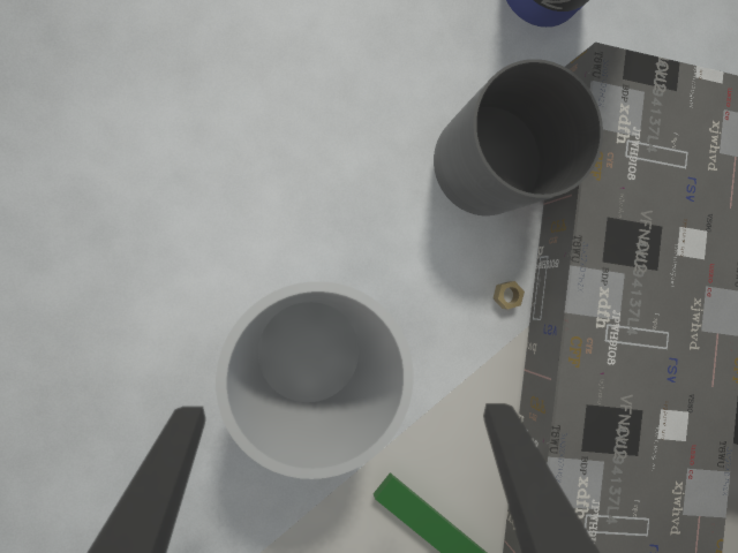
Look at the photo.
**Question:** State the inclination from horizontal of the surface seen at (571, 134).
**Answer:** 90°

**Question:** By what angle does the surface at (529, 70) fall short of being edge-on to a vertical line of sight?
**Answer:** 0°

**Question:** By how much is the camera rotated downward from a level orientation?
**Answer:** 81°

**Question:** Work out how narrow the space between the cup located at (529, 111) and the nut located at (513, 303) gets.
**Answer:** 35 mm

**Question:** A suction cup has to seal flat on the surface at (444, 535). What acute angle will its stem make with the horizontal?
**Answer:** 90°

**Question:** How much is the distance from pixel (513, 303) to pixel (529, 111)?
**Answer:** 95 mm

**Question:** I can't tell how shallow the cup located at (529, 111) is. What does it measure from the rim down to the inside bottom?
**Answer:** 48 mm

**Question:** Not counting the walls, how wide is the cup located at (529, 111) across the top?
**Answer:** 54 mm

